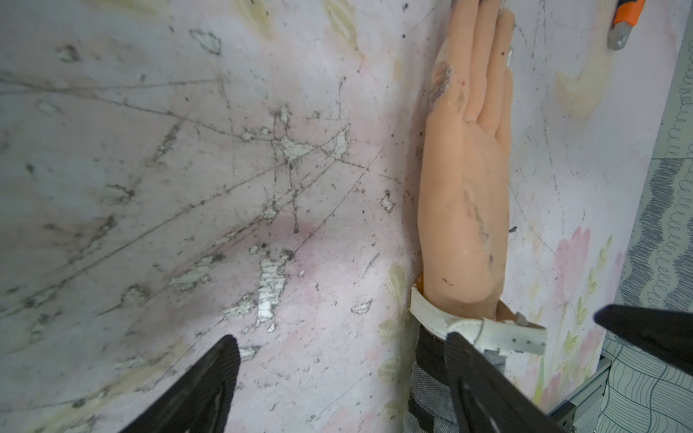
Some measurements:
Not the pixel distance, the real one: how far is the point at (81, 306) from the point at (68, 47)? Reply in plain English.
Roughly 8.0 centimetres in a straight line.
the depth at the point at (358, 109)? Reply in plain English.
I'd say 12.6 centimetres.
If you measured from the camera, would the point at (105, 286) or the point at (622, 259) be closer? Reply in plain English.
Pretty sure it's the point at (105, 286).
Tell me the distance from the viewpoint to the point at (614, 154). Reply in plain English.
Its depth is about 31.9 centimetres.
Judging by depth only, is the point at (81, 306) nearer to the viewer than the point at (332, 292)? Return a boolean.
true
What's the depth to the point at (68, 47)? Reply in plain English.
7.4 centimetres from the camera.
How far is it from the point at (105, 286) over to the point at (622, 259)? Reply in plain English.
Estimated: 66.1 centimetres.
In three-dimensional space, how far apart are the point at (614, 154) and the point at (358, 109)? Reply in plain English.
It comes to 40.1 centimetres.
